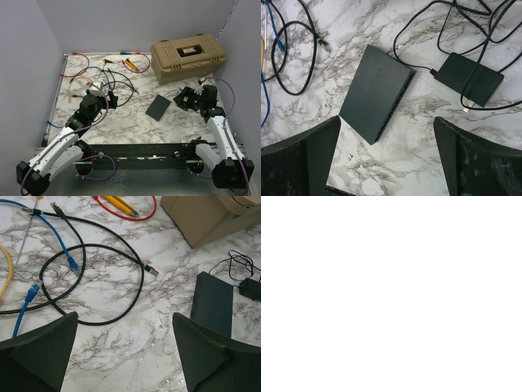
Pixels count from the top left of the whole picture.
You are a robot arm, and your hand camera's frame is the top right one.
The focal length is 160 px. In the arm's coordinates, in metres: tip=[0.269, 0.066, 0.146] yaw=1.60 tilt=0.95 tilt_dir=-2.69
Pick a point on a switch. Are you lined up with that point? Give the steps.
Switch: pixel (375, 98)
Spot straight below the gripper: (430, 107)
Offset right in the picture ≈ -0.092 m
Offset up in the picture ≈ 0.017 m
Picture right, in the arm's axes = (cos(yaw), sin(yaw)) = (cos(1.60), sin(1.60)) = (-0.029, 1.000)
Picture up, in the arm's axes = (-sin(yaw), cos(yaw)) = (-1.000, -0.029)
Move = offset right × picture right + offset up × picture up = -0.092 × (-0.029, 1.000) + 0.017 × (-1.000, -0.029) = (-0.014, -0.092) m
Goal = tip + move = (0.269, 0.066) + (-0.014, -0.092) = (0.255, -0.026) m
Length of the move = √((-0.014)² + (-0.092)²) = 0.093 m
Lined up (within 0.02 m)? 0.093 ≥ 0.02, so no
